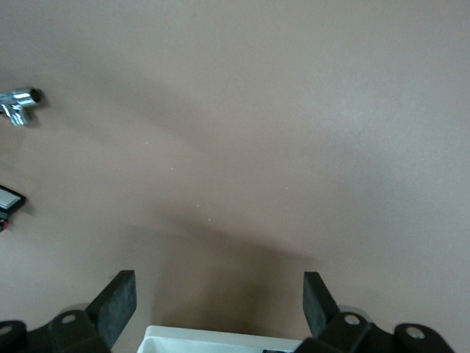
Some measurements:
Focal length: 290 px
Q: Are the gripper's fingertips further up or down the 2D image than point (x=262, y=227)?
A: down
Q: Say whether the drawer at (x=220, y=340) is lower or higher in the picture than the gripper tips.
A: lower
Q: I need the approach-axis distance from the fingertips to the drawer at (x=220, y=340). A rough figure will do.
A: 27 cm
